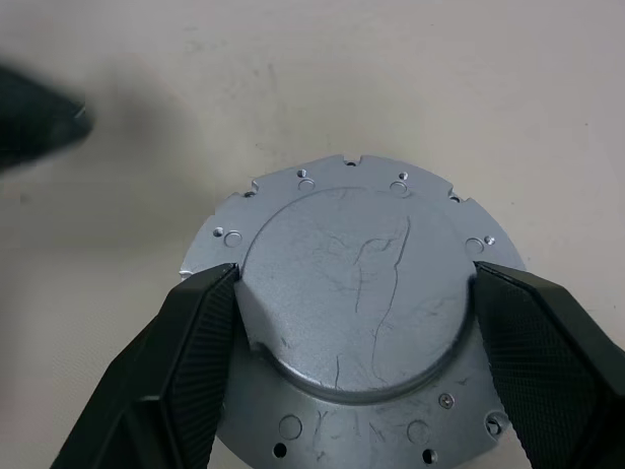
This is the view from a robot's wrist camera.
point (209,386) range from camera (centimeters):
7.3
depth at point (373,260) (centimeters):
9.6
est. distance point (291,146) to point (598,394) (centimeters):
12.7
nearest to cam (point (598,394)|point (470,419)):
point (598,394)
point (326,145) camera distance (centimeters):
16.0
